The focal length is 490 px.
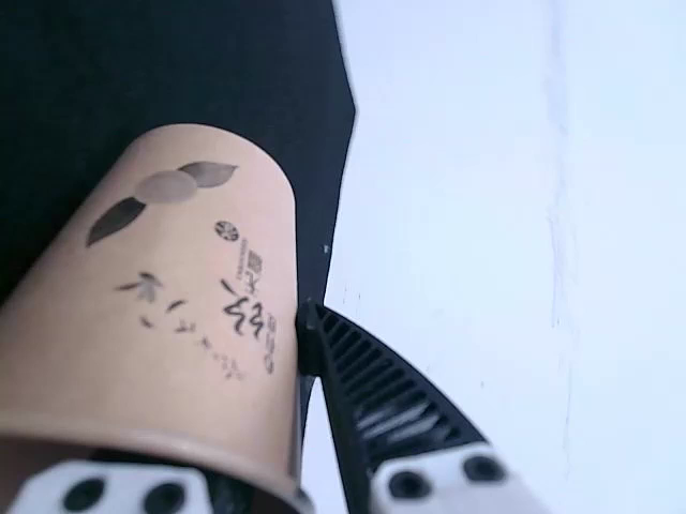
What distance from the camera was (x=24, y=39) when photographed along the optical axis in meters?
0.127

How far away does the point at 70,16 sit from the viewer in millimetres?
140
